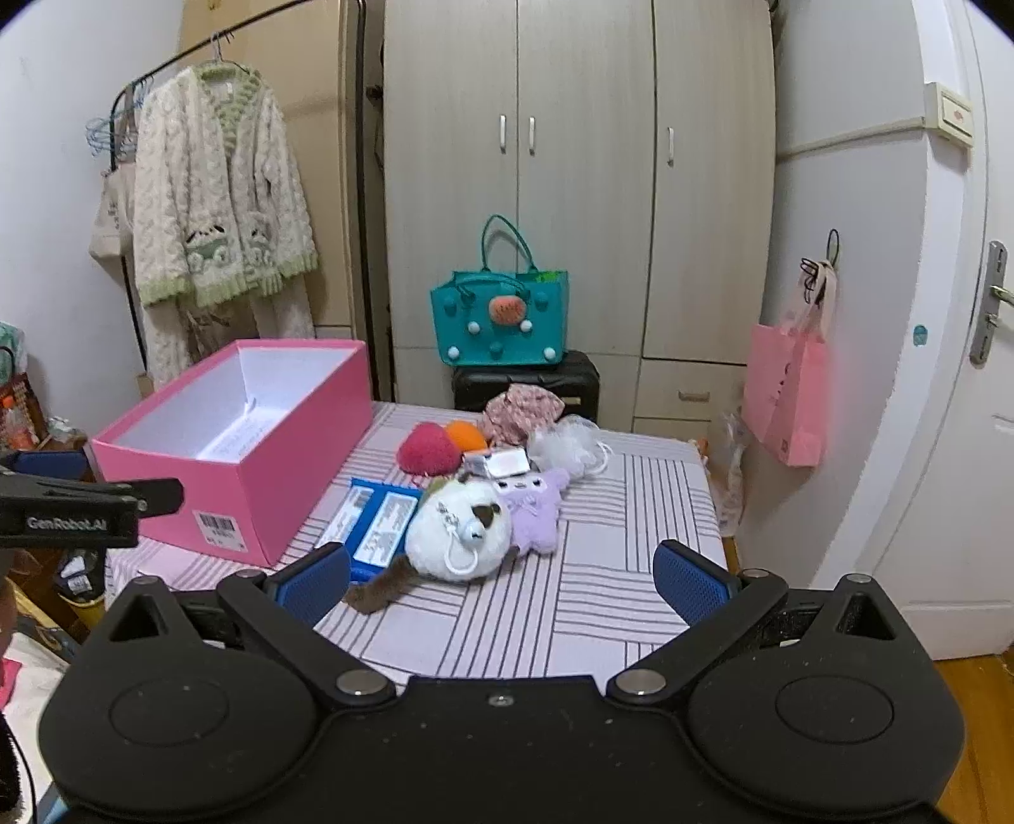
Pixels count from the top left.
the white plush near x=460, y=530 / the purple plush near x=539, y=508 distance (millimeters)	88
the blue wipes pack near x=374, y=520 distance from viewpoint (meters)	0.40
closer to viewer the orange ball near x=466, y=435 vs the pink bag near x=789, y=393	orange ball
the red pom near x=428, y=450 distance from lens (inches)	19
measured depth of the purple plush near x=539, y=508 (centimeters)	39
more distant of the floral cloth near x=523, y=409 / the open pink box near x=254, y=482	floral cloth
